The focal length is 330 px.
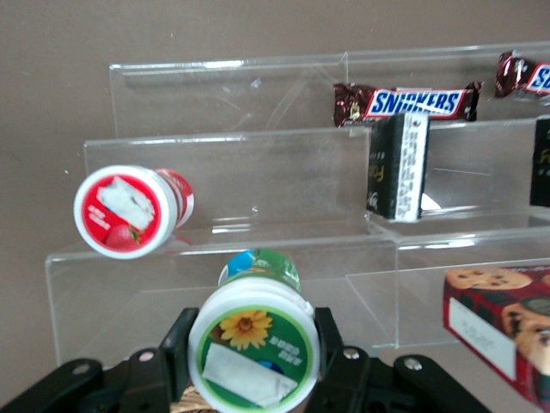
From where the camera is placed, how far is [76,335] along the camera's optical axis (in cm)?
21.8

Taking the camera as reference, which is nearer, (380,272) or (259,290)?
(259,290)

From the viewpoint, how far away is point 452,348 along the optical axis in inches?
15.30

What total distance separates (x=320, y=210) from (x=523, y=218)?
0.178m

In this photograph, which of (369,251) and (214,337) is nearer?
(214,337)

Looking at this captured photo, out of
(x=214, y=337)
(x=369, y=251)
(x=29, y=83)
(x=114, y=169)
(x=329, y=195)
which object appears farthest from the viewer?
(x=29, y=83)

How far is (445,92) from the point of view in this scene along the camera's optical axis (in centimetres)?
31.2

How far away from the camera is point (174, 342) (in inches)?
4.58

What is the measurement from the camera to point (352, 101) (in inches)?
12.57

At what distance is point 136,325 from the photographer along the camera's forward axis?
229 mm

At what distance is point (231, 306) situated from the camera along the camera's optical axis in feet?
0.420

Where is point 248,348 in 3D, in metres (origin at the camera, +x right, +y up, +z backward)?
(-0.012, -0.055, -0.129)

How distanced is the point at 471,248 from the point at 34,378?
0.461m

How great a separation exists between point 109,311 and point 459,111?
34.6 centimetres

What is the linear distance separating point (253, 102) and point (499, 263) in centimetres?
26.5

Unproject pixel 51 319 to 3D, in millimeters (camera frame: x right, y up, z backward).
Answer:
(-256, -126, -368)

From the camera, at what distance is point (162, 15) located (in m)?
0.340

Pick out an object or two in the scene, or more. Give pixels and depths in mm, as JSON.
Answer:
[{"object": "green sunflower label", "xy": [254, 348], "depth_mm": 129}]
